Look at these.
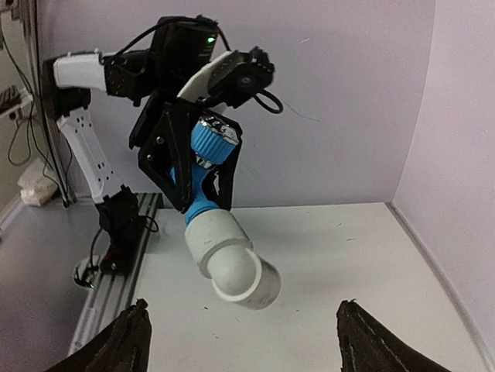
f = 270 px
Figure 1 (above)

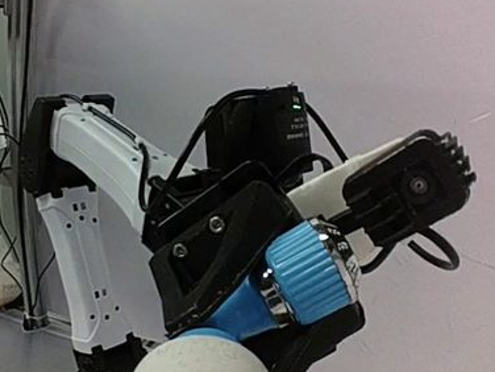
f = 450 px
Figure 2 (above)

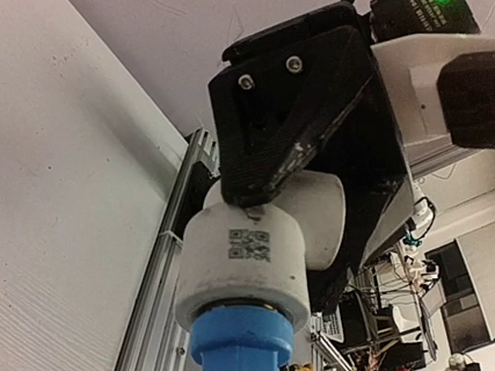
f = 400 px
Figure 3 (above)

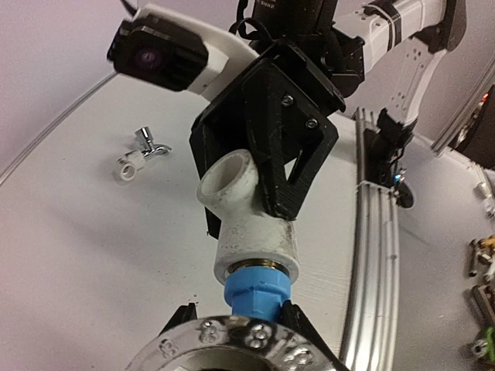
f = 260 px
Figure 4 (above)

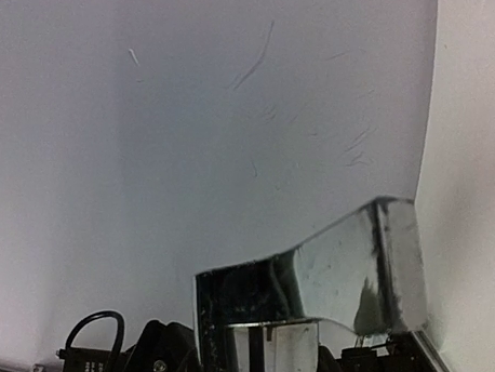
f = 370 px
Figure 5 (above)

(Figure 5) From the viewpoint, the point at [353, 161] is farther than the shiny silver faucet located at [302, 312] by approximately 506 millimeters.
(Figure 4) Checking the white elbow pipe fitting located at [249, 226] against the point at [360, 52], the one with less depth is the white elbow pipe fitting located at [249, 226].
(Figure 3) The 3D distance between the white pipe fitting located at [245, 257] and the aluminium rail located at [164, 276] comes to 465 millimeters.
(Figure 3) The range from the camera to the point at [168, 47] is 701 millimeters.
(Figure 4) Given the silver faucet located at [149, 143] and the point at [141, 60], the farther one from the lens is the silver faucet located at [149, 143].
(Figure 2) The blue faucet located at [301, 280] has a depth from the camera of 161 millimeters.
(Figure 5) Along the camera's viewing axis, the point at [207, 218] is 595 millimeters out.
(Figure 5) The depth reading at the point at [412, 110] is 546 millimeters.
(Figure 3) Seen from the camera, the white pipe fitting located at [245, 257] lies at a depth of 105 millimeters.
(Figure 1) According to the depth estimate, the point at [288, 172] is 733 millimeters from the camera.
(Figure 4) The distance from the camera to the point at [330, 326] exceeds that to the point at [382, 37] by 115 millimeters.
